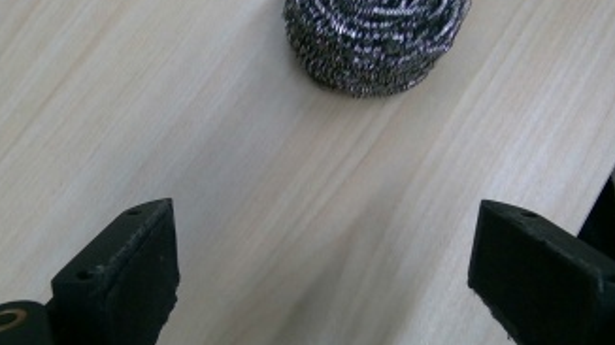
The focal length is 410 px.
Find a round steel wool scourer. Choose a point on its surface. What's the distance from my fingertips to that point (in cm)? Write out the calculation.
Where the fingertips would meet: at (323, 225), depth: about 11.4 cm
Round steel wool scourer: at (372, 23), depth: about 11.9 cm
Forward = object depth - fingertip depth = 11.9 - 11.4 = 0.5 cm
Right of the fingertips: about 1.5 cm
Down from the fingertips: about -5.8 cm
Distance = sqrt(forward^2 + right^2 + down^2) = sqrt(0.5^2 + 1.5^2 + (-5.8)^2) = 6.0 cm
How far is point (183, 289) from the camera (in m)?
0.14
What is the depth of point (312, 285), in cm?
14.3
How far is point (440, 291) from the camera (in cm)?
14.3
